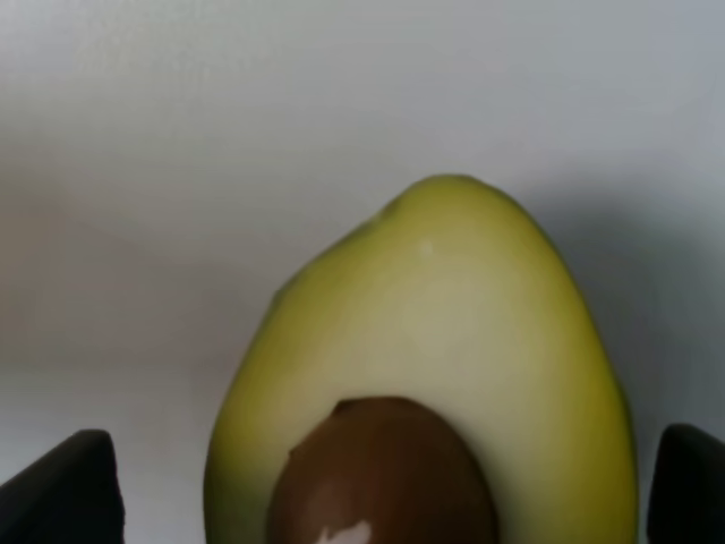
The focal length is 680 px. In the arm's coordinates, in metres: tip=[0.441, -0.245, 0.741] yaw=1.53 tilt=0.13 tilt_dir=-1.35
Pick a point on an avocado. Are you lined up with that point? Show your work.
Avocado: pixel (452, 340)
Where the gripper would land: (386, 451)
Offset right in the image ≈ 0.010 m
Offset up in the image ≈ 0.025 m
Image right, in the arm's axes = (cos(yaw), sin(yaw)) = (cos(1.53), sin(1.53)) = (0.041, 0.999)
Image up, in the arm's axes = (-sin(yaw), cos(yaw)) = (-0.999, 0.041)
Move = offset right * image right + offset up * image up = 0.010 * (0.041, 0.999) + 0.025 * (-0.999, 0.041) = (-0.025, 0.011) m
Target = tip + move = (0.441, -0.245) + (-0.025, 0.011) = (0.416, -0.234) m
Length of the move = sqrt((-0.025)^2 + 0.011^2) = 0.027 m
Lined up (within 0.02 m)? 0.027 >= 0.02, so no
